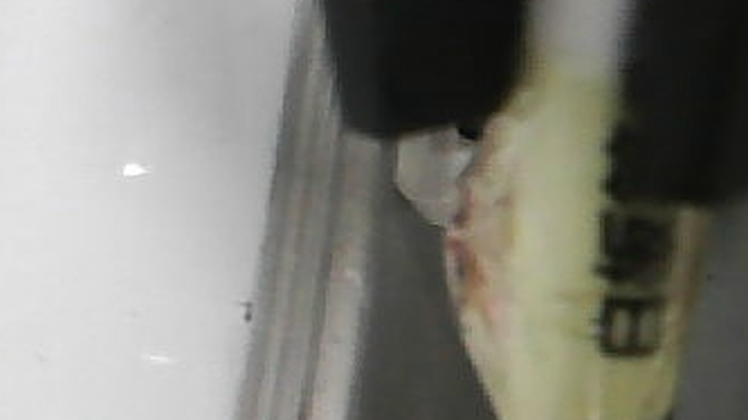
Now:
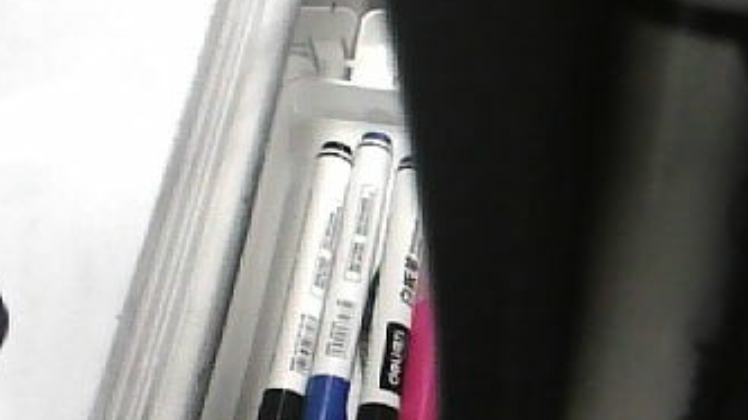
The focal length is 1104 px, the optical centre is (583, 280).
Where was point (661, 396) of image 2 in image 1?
moved
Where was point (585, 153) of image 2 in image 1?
moved
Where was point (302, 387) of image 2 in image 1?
hidden
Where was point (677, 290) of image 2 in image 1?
moved
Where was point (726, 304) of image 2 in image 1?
moved
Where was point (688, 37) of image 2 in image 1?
moved
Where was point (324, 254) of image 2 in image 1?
out of view
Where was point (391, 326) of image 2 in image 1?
out of view
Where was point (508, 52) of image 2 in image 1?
moved
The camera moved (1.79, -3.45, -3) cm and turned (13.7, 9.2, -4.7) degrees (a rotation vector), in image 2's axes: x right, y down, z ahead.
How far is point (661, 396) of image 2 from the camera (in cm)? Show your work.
In image 1: it moved, so can't triangulate
Depth: about 8.9 cm
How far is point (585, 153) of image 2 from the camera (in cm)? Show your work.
In image 1: it moved, so can't triangulate
Depth: about 7.8 cm
